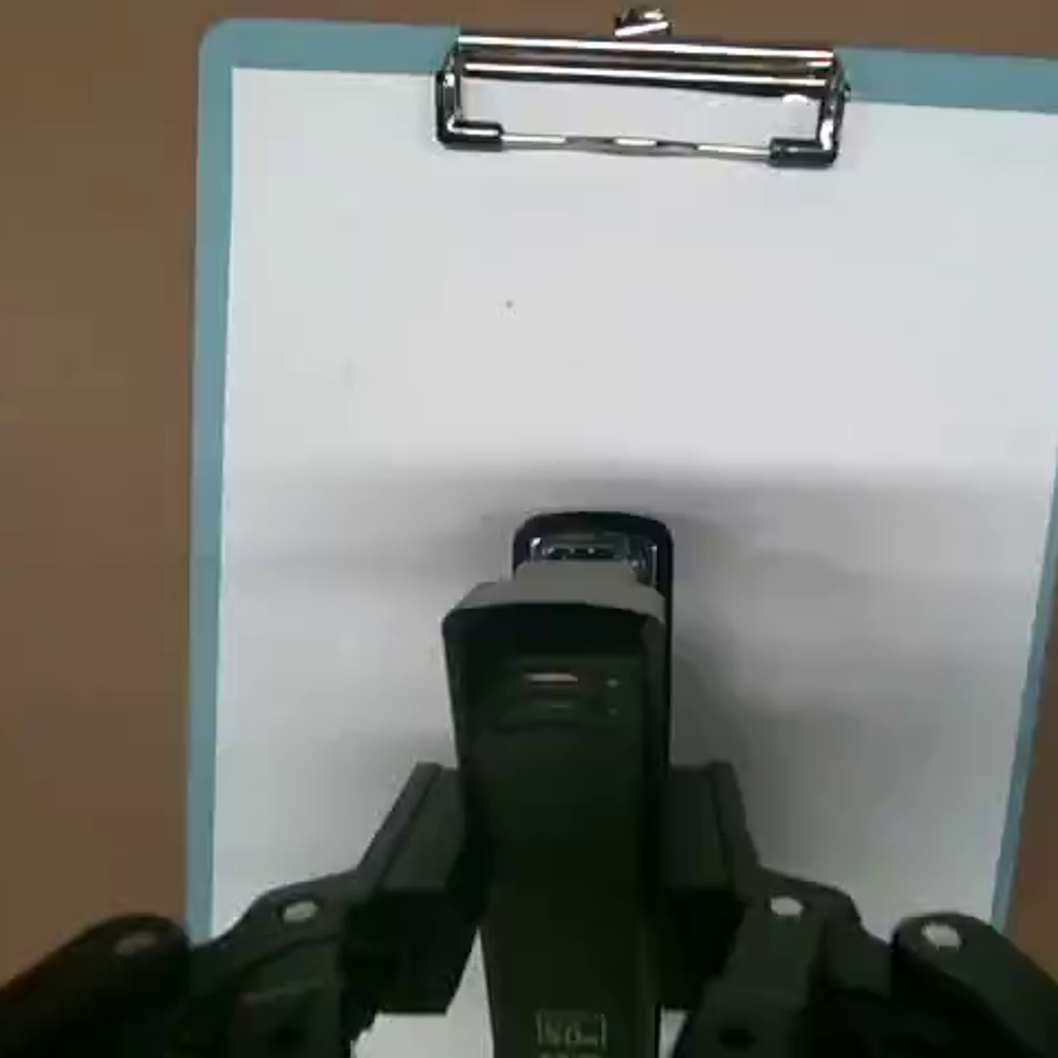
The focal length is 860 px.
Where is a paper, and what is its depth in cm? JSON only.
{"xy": [355, 375], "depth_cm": 21.6}
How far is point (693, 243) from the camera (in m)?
0.207
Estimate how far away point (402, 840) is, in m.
0.119
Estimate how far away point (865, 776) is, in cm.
22.1
